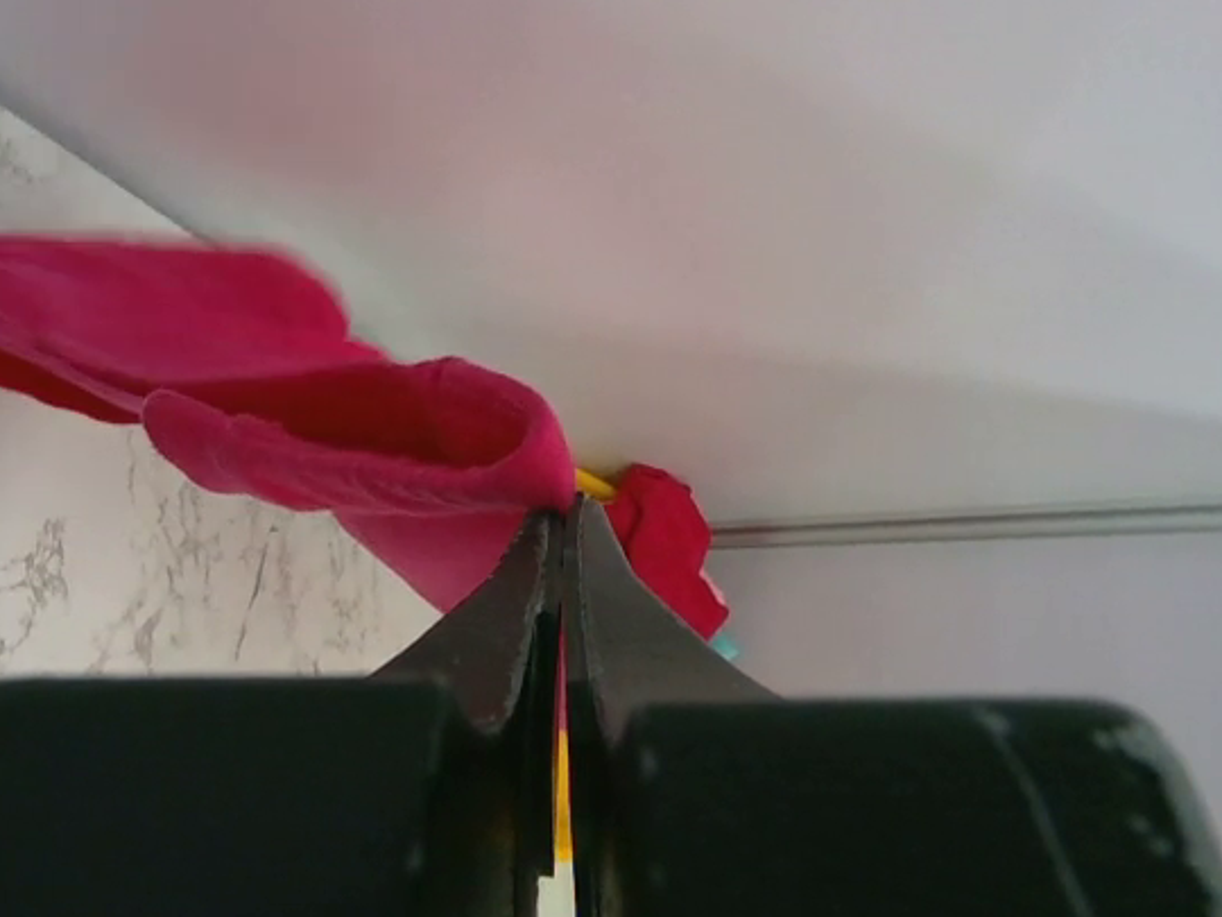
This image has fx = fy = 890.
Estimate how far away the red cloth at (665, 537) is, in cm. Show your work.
Real size ≈ 21.5 cm
Opposite edges: (630, 467), (714, 635)
Apparent size = √((714 − 630)² + (635 − 467)²) = 188 px
Depth = focal length × real size ÷ apparent size = 890 × 21.5 ÷ 188 = 101.8 cm
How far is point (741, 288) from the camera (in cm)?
62.0
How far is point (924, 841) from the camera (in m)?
0.030
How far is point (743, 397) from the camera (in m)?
0.771
